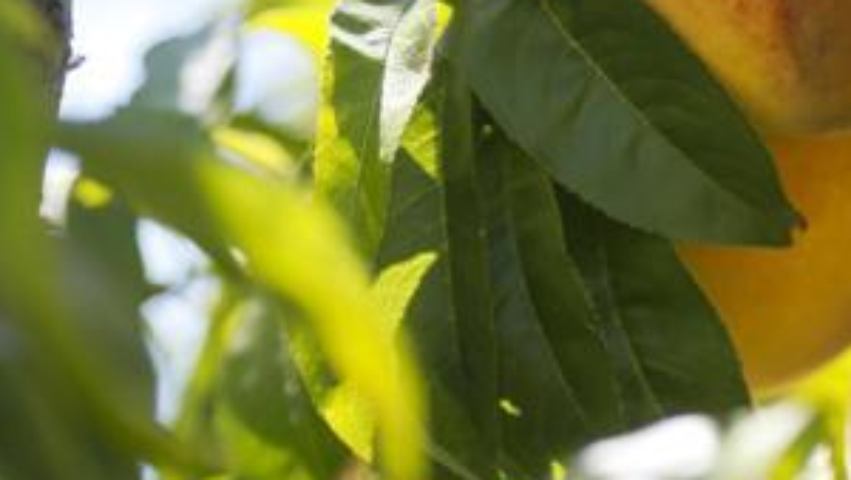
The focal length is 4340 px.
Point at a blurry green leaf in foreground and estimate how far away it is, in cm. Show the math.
Pixel: (270, 262)
Edges: (126, 115), (424, 464)
Span in the image = sqrt((424 - 126)**2 + (464 - 115)**2) = 459 px
Physical span ~ 4.7 cm
Depth = focal length * physical span / span in the image = 4340 * 4.7 / 459 = 44.4 cm
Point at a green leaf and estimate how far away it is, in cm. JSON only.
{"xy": [443, 319], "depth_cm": 65.0}
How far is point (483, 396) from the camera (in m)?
0.65
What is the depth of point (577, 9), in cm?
66.6
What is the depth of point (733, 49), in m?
0.66
